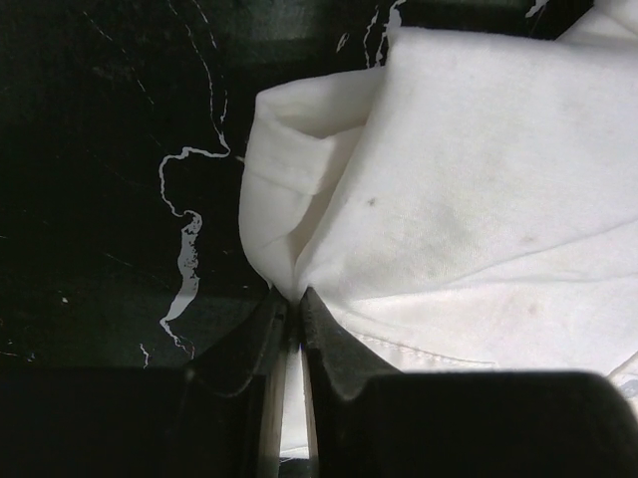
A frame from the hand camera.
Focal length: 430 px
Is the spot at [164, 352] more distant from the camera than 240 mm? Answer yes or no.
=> No.
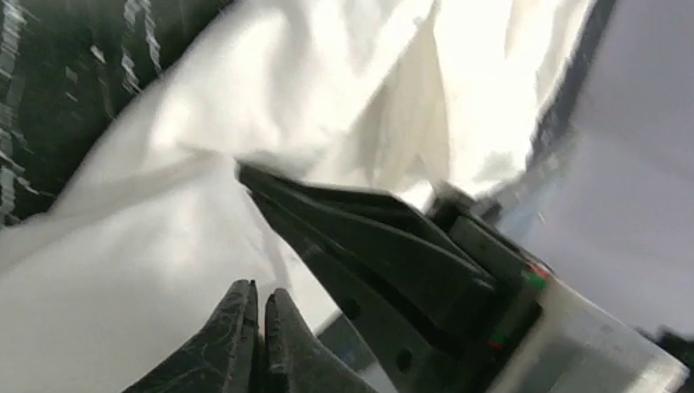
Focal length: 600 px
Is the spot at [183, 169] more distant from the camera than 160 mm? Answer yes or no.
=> Yes.
